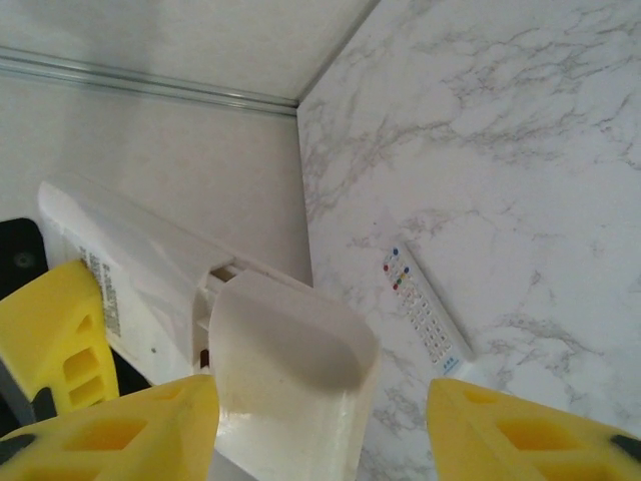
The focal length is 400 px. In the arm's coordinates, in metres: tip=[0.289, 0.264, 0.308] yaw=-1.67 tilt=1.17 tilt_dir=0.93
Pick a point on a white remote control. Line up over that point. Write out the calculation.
White remote control: pixel (448, 350)
Going straight down, the gripper lands at: (322, 396)
Error right in the picture ≈ -0.242 m (measured in the arm's xy plane; from this camera angle, the point appears right of the landing spot)
Error up in the picture ≈ -0.056 m (measured in the arm's xy plane; from this camera angle, the point appears above the landing spot)
Picture right, in the arm's axes = (cos(yaw), sin(yaw)) = (cos(-1.67), sin(-1.67)) = (-0.099, -0.995)
Picture up, in the arm's axes = (-sin(yaw), cos(yaw)) = (0.995, -0.099)
Move = error right × picture right + error up × picture up = -0.242 × (-0.099, -0.995) + (-0.056) × (0.995, -0.099) = (-0.032, 0.246) m
New position = tip + move = (0.289, 0.264) + (-0.032, 0.246) = (0.257, 0.510) m
Distance to move = √((-0.032)² + 0.246²) = 0.248 m
Lined up before the move (within 0.02 m)? 0.248 ≥ 0.02, so no
